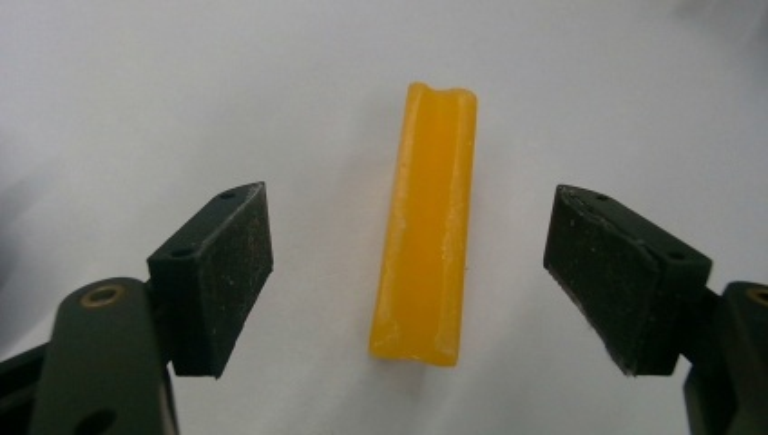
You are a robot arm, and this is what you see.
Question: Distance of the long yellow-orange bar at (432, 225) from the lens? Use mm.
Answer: Around 141 millimeters.

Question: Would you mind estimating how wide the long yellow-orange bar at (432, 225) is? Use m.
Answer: Around 0.029 meters.

